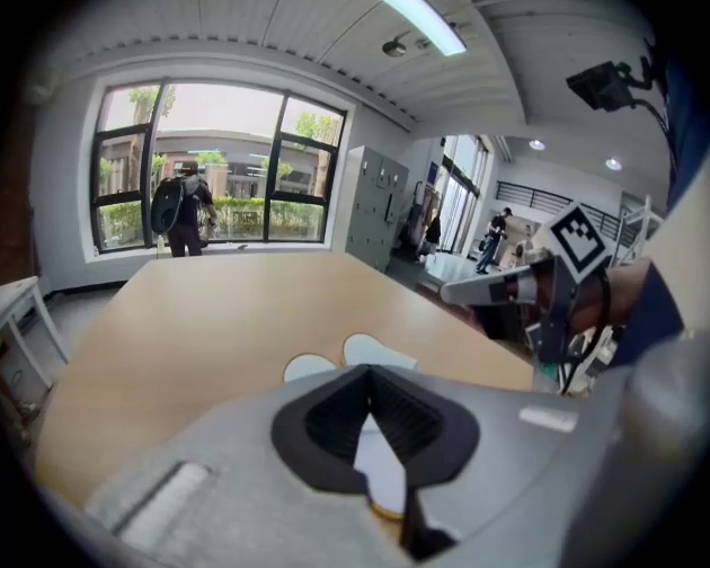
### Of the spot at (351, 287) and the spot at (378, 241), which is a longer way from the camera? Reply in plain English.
Probably the spot at (378, 241).

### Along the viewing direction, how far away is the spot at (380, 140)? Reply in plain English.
Around 2.03 meters.

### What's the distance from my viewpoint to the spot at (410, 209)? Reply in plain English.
I'd say 2.82 meters.

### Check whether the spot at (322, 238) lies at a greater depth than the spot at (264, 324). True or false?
True

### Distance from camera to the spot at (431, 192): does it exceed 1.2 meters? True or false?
True

